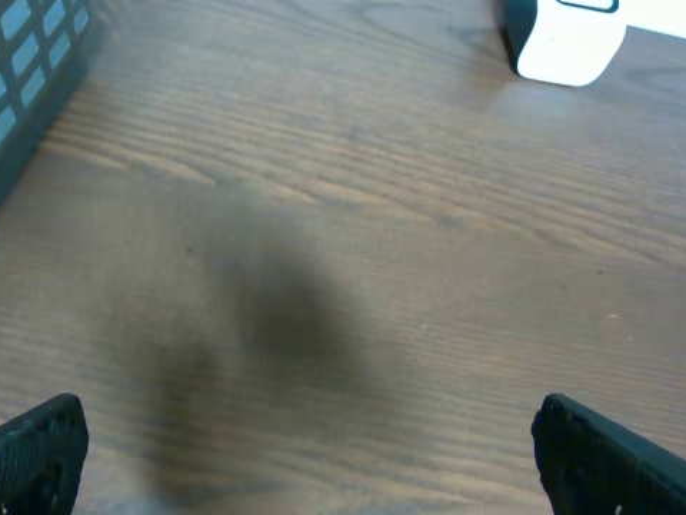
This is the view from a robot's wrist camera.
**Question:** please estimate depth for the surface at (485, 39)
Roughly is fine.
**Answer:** 49 centimeters.

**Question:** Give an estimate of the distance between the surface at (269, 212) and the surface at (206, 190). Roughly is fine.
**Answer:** 5 centimeters.

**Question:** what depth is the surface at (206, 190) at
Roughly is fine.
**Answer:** 32 centimeters.

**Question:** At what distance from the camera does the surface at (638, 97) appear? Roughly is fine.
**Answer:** 50 centimeters.

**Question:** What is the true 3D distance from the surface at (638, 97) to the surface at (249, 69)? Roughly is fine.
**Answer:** 40 centimeters.

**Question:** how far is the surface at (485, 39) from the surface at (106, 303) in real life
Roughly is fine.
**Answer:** 45 centimeters.

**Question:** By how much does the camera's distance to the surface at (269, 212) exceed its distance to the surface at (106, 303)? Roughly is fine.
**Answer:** 6 centimeters.

